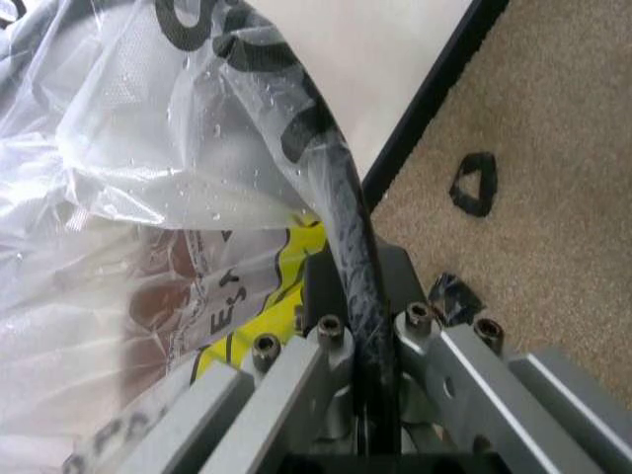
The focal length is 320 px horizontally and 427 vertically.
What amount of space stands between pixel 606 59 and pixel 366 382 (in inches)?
17.07

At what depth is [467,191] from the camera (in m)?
0.436

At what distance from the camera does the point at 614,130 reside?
0.330 metres

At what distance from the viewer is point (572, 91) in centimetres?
36.3

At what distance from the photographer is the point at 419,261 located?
0.475m

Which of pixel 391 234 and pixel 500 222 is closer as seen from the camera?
pixel 500 222

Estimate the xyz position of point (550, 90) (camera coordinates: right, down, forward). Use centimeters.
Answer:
(28.3, -13.4, 37.9)

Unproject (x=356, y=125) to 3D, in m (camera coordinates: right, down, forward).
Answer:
(0.061, -0.119, 0.448)

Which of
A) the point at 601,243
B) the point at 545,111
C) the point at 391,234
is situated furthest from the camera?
the point at 391,234

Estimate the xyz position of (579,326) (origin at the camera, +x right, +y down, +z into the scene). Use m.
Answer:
(0.274, 0.067, 0.327)

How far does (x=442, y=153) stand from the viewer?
1.545 ft

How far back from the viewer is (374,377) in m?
0.088

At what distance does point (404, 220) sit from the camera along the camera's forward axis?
50.4cm

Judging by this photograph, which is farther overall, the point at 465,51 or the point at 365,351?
the point at 465,51

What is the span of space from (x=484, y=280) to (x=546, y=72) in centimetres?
20.3

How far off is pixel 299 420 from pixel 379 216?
19.07 inches

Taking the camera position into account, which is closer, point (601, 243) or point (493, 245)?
point (601, 243)

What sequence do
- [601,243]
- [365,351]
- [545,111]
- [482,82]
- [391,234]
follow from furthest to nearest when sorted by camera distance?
1. [391,234]
2. [482,82]
3. [545,111]
4. [601,243]
5. [365,351]

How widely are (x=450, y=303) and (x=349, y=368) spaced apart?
385 mm

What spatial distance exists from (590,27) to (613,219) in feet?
0.558

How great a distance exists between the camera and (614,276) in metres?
0.312

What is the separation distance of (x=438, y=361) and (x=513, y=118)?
1.371ft

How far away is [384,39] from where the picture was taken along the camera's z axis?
395 mm
